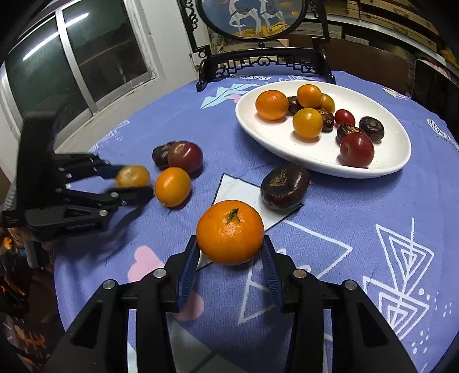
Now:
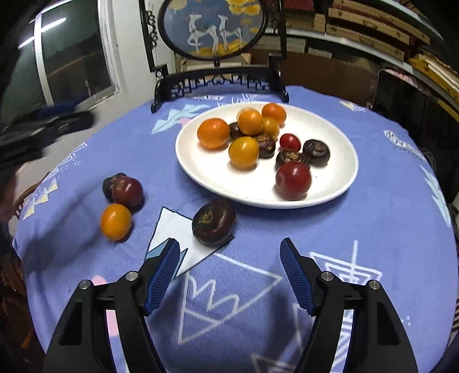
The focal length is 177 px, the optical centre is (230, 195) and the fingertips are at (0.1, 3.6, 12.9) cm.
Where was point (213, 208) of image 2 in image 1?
[286, 170]
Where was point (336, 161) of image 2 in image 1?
[391, 139]
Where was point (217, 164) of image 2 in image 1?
[279, 134]
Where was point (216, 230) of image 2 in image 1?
[293, 192]
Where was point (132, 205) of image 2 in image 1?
[191, 170]
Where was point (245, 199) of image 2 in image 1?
[317, 164]
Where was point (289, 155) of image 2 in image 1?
[350, 129]
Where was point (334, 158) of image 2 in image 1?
[388, 136]
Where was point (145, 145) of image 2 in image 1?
[197, 118]
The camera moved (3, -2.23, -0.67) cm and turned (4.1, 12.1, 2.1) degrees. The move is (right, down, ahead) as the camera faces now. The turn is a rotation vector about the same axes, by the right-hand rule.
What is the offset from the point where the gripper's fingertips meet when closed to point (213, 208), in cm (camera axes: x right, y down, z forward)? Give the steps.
In image 1: (286, 170)
Lens distortion: small
With the camera's turn undone = (286, 170) rotated by (-4.1, -12.1, -2.1) degrees = (246, 182)
Shift in x = 246 - 213 = 33 px
Pixels from centre = 246 - 230 = 16 px
Depth = (focal length * move right - pixels from centre * move ahead) / shift = (177 * 3 - 16 * (-0.67)) / 33 = (531 - (-10.72)) / 33 = 541.72 / 33 = 16.4 cm
Right of the camera = (x - centre x) * depth / focal length = (213 - 230) * 16.4 / 177 = -1.6 cm
Down from the camera = (y - centre y) * depth / focal length = (208 - 195) * 16.4 / 177 = 1.2 cm
Offset = (right, down, depth) - fingertips = (-1.6, 1.2, 16.4) - (0.1, 3.6, 12.9) = (-1.7, -2.4, 3.5) cm
Would the fingertips close on that exact spot? no
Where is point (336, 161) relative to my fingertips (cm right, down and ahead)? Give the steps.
In image 1: (391, 139)
Lens distortion: too large to triangulate
Estimated depth ≈ 21.2 cm
Right of the camera ≈ 14.8 cm
Down from the camera ≈ -4.7 cm
Offset = (right, down, depth) - fingertips = (14.8, -4.7, 21.2) - (0.1, 3.6, 12.9) = (14.7, -8.3, 8.3) cm
Would the fingertips close on that exact spot? no
